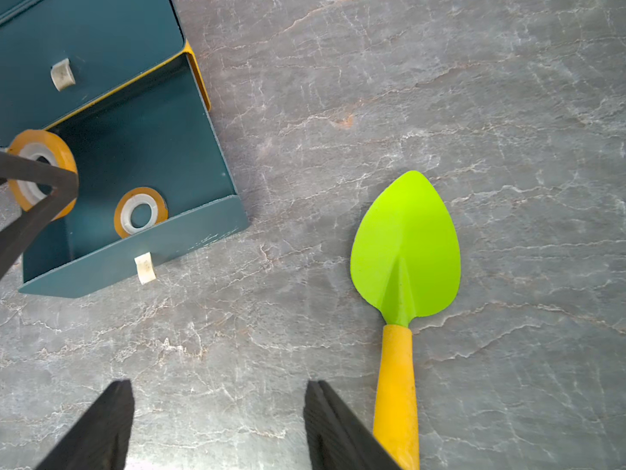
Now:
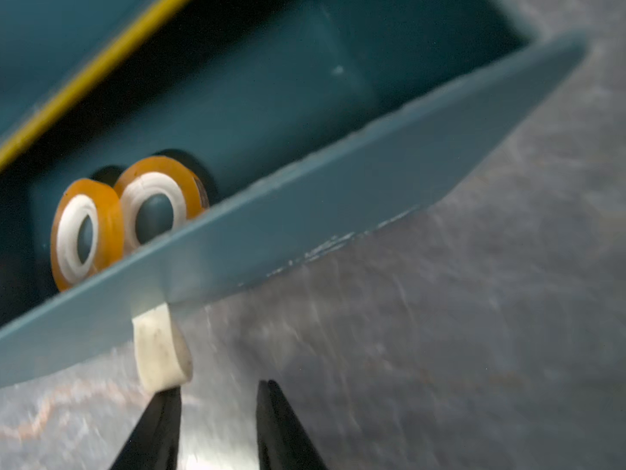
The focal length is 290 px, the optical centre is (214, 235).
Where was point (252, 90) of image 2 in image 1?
[167, 111]
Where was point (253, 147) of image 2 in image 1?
[166, 130]
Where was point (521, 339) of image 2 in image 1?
[235, 186]
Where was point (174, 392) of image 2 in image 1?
on the gripper
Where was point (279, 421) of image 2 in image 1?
on the gripper
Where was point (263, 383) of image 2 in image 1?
on the gripper
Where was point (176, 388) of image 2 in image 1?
on the gripper
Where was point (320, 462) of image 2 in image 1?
on the gripper
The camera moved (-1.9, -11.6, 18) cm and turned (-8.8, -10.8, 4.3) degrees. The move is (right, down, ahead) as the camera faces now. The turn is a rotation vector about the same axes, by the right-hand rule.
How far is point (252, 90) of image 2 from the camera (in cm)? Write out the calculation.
In image 1: (167, 111)
Lens distortion: small, but non-square pixels can throw off triangulation
Depth by eye ≈ 11.5 cm
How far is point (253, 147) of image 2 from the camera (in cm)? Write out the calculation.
In image 1: (166, 130)
Lens distortion: small, but non-square pixels can throw off triangulation
Depth by eye ≈ 11.4 cm
